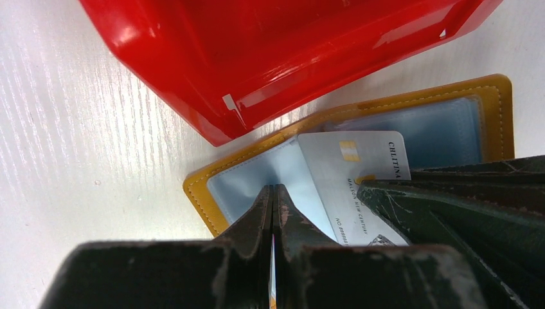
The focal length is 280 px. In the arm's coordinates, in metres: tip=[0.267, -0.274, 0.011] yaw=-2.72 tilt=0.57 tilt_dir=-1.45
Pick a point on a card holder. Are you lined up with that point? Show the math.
Card holder: pixel (472, 117)
Going straight down, the gripper lands at: (271, 185)
Offset right in the image ≈ 0.077 m
Offset up in the image ≈ 0.044 m
Image right, in the arm's axes = (cos(yaw), sin(yaw)) = (cos(-2.72), sin(-2.72)) = (-0.912, -0.409)
Image up, in the arm's axes = (-sin(yaw), cos(yaw)) = (0.409, -0.912)
Move = offset right × image right + offset up × image up = 0.077 × (-0.912, -0.409) + 0.044 × (0.409, -0.912) = (-0.052, -0.072) m
Target = tip + move = (0.267, -0.274) + (-0.052, -0.072) = (0.215, -0.346) m
Distance to move = √((-0.052)² + (-0.072)²) = 0.089 m
Lined up (within 0.02 m)? 0.089 ≥ 0.02, so no
